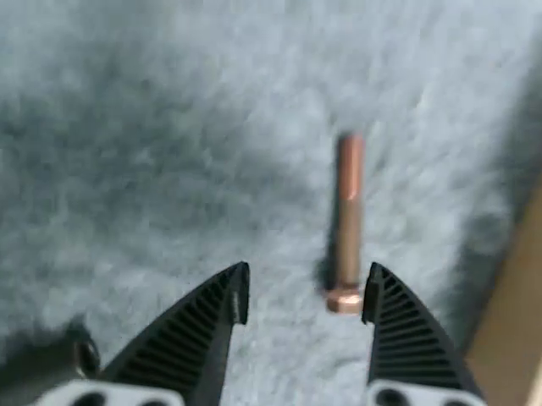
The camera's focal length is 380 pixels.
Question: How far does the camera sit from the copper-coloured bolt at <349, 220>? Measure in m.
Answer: 0.156 metres.

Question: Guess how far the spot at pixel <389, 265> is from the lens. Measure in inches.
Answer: 6.4 inches.

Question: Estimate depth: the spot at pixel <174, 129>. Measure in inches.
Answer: 6.2 inches.

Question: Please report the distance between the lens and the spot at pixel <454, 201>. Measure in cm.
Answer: 16.9 centimetres.

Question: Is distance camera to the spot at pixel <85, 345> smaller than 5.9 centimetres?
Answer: No.

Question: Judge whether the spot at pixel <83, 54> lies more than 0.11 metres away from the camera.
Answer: Yes.

